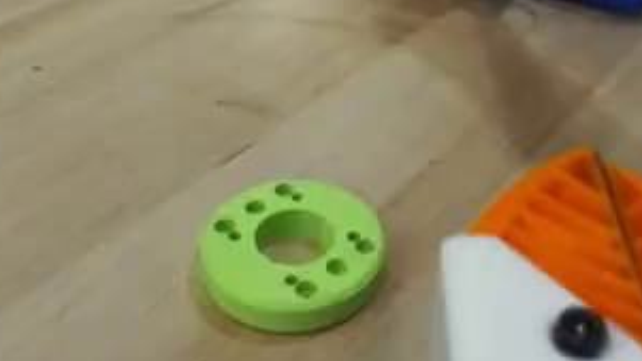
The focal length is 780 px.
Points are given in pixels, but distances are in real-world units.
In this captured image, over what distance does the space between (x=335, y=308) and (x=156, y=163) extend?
15.5cm

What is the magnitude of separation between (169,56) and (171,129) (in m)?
0.085

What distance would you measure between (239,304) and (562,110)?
10.26 inches

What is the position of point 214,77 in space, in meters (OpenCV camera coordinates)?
(-0.069, -0.068, 0.521)

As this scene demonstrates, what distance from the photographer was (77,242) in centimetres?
40.5

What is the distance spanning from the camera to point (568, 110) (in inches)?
19.51

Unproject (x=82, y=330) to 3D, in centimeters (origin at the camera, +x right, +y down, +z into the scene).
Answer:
(-10.5, 6.6, 36.4)

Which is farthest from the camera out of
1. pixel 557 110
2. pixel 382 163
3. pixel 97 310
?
pixel 557 110

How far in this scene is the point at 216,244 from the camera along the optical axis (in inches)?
14.76

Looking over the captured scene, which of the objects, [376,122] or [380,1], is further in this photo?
[380,1]

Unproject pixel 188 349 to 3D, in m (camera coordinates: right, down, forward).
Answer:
(-0.057, 0.074, 0.354)

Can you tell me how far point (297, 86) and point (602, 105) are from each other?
0.668 ft

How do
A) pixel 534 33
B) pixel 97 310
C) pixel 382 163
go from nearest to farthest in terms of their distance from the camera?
pixel 97 310
pixel 382 163
pixel 534 33

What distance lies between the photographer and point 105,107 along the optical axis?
494 millimetres

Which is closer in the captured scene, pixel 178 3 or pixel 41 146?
pixel 41 146

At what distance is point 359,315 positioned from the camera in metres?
0.368

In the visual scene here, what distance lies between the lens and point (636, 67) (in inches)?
21.11

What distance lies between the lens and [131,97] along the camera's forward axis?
50.3 cm

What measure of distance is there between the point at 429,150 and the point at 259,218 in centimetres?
12.6

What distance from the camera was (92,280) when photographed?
386mm

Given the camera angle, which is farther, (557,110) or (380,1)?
(380,1)

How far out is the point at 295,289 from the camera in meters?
0.357

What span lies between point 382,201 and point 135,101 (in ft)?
0.581
